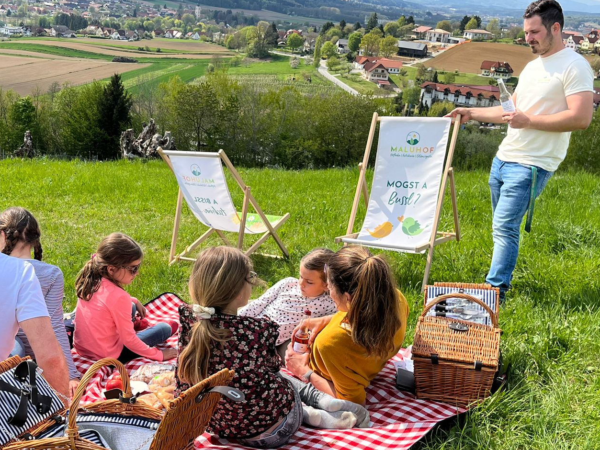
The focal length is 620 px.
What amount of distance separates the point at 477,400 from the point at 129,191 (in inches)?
267

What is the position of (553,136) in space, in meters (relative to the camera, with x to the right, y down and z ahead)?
(1.87, -0.65, 4.94)

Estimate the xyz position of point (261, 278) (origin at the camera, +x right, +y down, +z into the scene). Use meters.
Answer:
(-0.36, 0.50, 5.79)

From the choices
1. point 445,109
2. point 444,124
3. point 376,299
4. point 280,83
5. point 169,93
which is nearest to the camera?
point 376,299

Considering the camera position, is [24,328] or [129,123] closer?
[24,328]

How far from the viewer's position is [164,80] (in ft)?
240

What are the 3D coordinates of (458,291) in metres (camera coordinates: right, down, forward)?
(0.96, 0.41, 3.97)

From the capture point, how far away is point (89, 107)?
4646cm

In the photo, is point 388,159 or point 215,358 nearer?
point 215,358

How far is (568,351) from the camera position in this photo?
4200mm

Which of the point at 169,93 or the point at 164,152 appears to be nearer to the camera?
the point at 164,152

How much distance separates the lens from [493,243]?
5.69m

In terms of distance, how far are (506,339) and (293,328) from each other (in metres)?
1.43

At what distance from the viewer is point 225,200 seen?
5890mm

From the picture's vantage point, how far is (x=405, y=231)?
18.1 feet

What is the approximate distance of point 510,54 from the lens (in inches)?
1035

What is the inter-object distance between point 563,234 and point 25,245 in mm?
5392

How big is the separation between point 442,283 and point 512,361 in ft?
2.58

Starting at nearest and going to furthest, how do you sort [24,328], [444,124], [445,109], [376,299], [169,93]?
[24,328]
[376,299]
[444,124]
[445,109]
[169,93]

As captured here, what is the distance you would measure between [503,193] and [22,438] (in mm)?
3874

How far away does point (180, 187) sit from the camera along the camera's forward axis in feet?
19.7

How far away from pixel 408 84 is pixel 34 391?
180 ft

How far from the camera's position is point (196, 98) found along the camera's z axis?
47211mm
